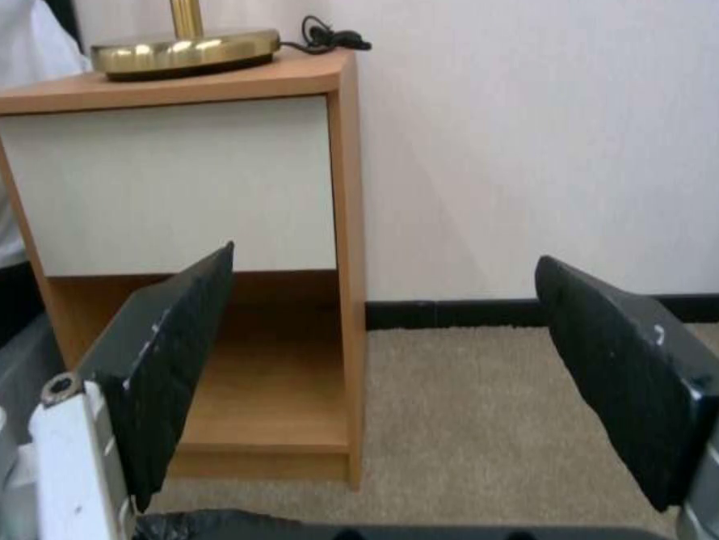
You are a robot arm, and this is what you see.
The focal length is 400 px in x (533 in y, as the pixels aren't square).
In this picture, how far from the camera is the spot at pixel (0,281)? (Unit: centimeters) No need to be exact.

52

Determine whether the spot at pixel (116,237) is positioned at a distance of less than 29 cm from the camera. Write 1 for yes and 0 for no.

0

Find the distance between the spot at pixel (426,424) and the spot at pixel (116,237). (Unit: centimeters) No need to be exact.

51

